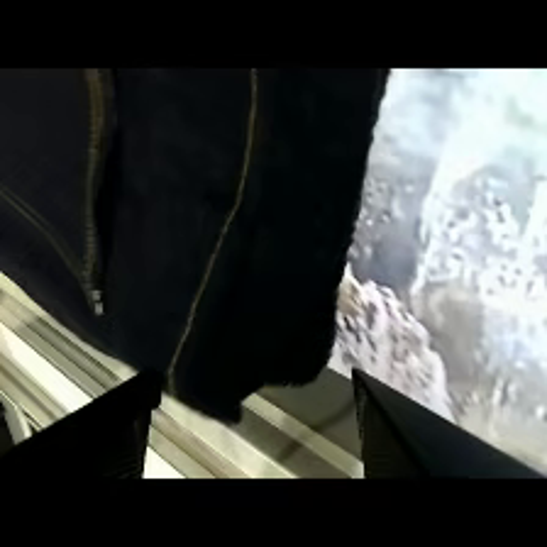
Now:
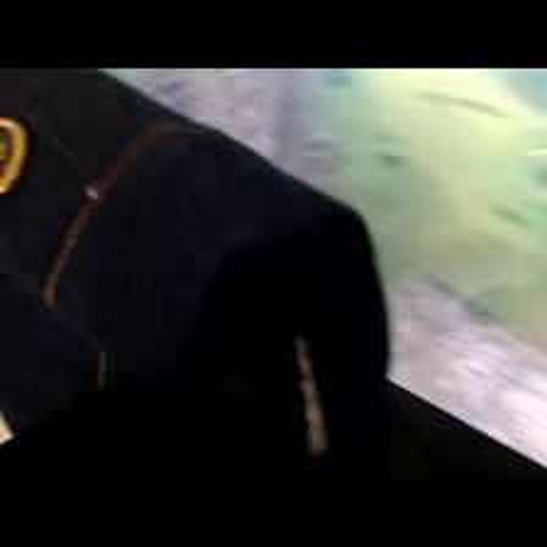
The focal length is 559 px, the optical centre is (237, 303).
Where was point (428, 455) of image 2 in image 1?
on the gripper
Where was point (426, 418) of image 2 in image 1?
on the gripper
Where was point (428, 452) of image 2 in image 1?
on the gripper
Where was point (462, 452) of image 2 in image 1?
on the gripper
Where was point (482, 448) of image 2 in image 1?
on the gripper
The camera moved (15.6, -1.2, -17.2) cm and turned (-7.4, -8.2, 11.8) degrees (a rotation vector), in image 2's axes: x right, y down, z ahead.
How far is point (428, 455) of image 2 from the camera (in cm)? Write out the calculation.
In image 1: it moves with the camera, so can't triangulate
Depth by eye ≈ 12.3 cm
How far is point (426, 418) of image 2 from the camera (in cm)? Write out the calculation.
In image 1: it moves with the camera, so can't triangulate
Depth by eye ≈ 13.2 cm
